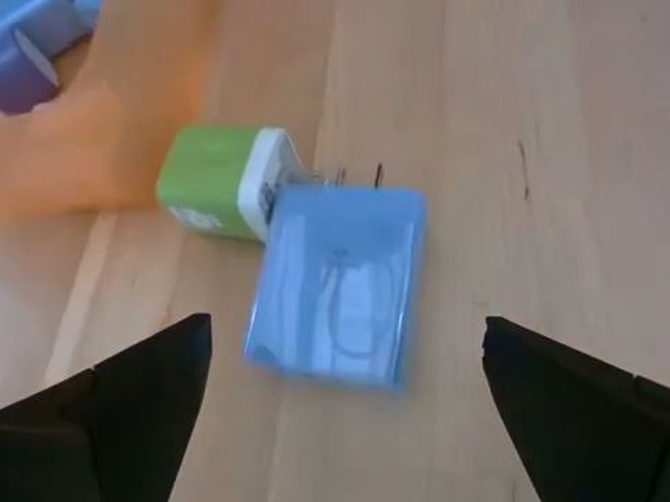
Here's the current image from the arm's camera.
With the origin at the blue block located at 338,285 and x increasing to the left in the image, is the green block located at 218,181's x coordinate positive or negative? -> positive
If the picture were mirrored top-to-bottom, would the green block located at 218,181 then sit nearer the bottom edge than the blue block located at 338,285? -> yes
